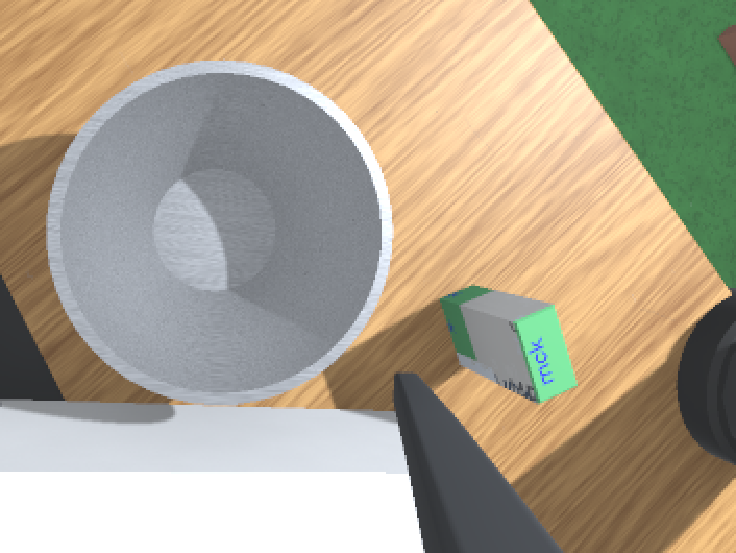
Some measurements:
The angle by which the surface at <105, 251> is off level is 61°.
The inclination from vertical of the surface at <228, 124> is 30°.
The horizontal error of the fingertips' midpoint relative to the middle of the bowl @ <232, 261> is 2.8 centimeters.
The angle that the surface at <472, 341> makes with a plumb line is 0°.
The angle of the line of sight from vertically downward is 20°.
